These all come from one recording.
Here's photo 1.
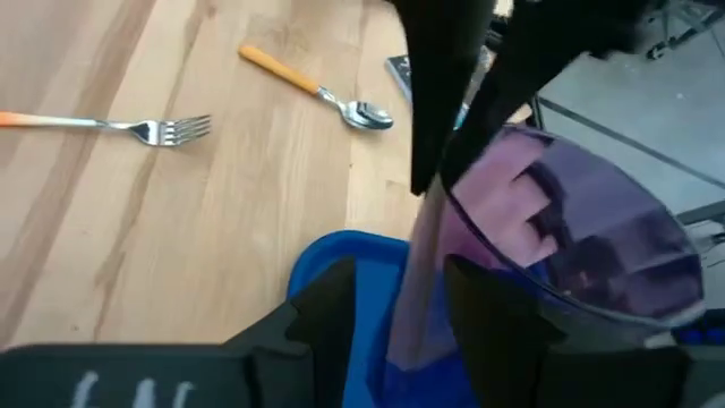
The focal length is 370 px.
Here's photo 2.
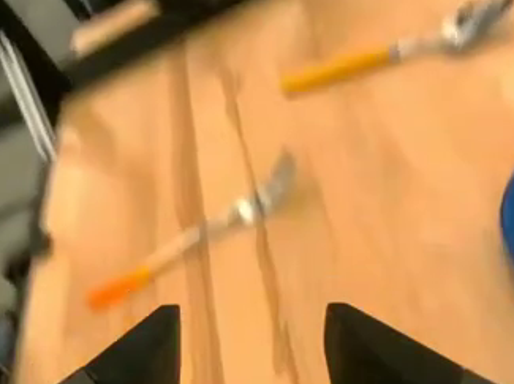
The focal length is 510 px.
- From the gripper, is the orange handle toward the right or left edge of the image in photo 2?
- Left
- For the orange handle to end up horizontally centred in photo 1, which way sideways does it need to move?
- Right
